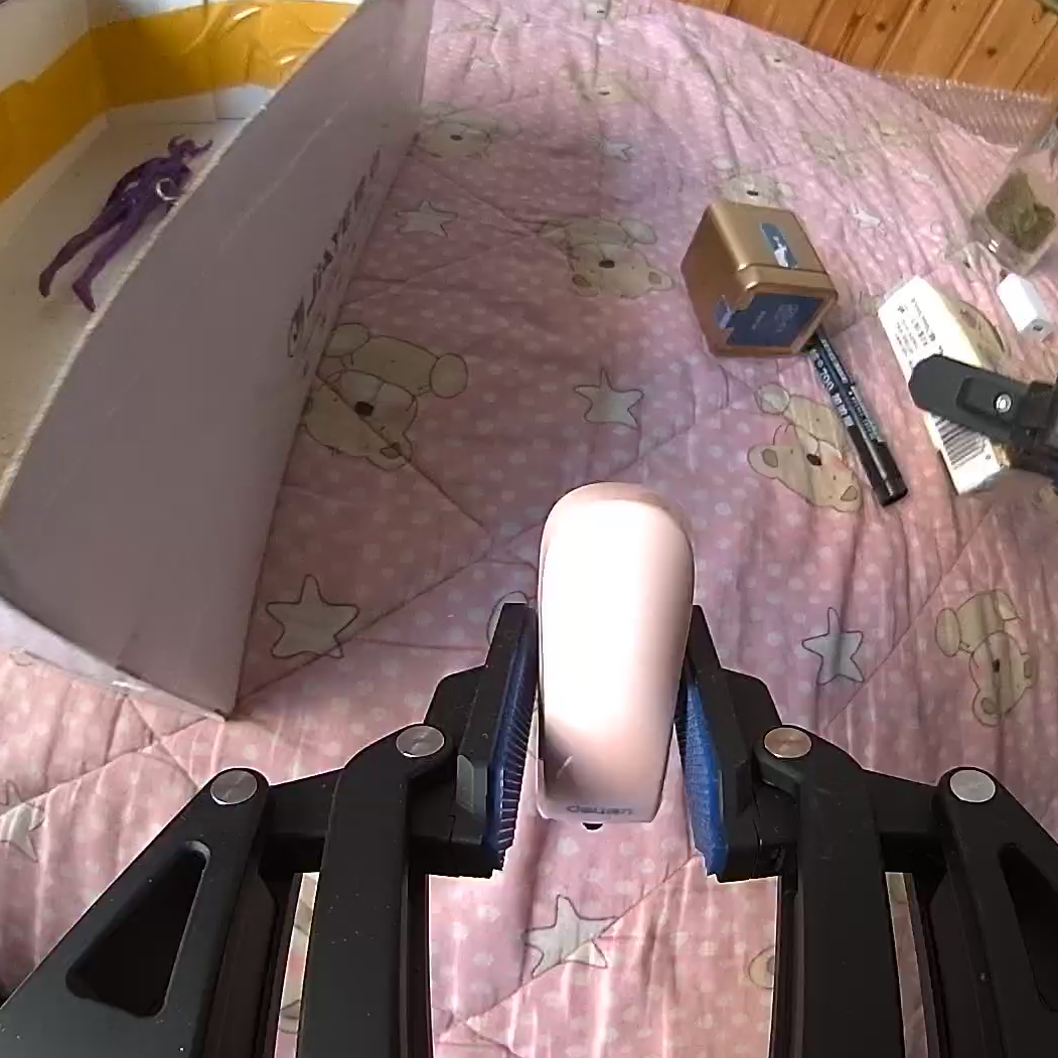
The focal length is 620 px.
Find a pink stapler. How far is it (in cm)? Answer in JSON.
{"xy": [613, 557], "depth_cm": 9.1}
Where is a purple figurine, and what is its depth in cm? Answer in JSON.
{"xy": [154, 183], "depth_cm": 22.4}
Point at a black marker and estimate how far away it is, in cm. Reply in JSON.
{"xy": [876, 456], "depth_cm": 24.6}
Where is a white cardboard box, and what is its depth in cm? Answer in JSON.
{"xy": [64, 479], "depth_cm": 6.5}
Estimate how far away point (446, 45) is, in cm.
37.0
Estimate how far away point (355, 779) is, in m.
0.070
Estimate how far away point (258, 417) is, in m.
0.149
